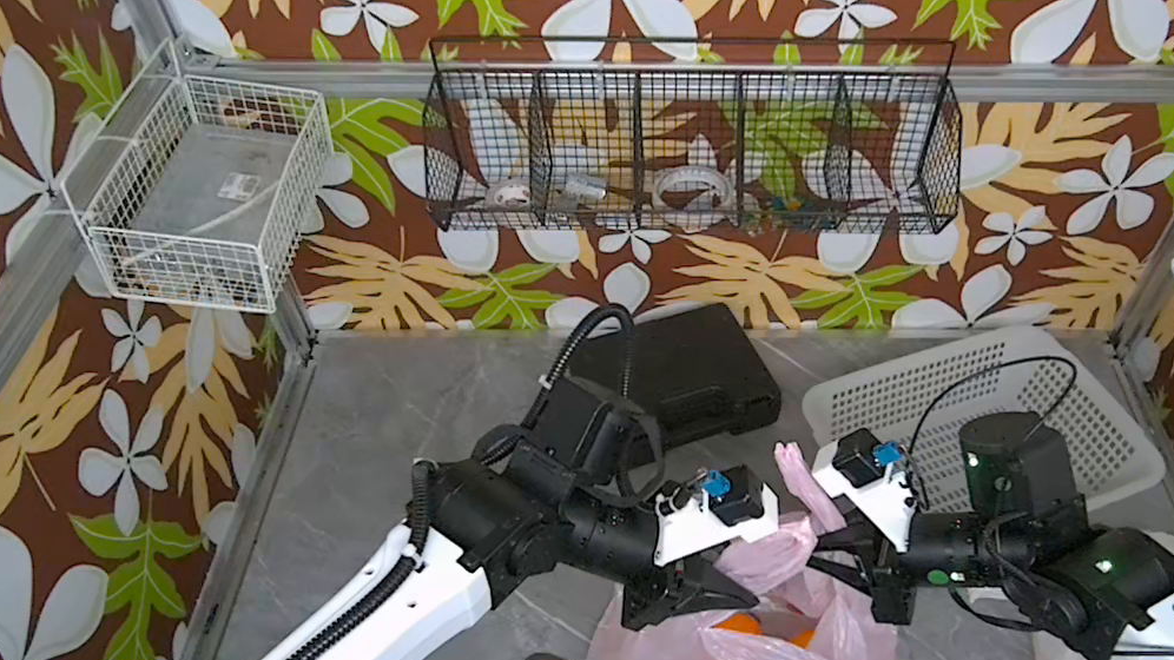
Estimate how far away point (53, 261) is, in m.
0.719
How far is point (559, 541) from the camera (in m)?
0.556
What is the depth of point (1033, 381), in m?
1.108
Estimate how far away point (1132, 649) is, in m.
0.521
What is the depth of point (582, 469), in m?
0.584
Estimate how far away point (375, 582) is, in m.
0.489
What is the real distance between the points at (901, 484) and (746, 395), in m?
0.464
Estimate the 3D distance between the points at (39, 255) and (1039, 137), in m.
1.026
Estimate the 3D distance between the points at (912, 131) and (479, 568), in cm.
73.9
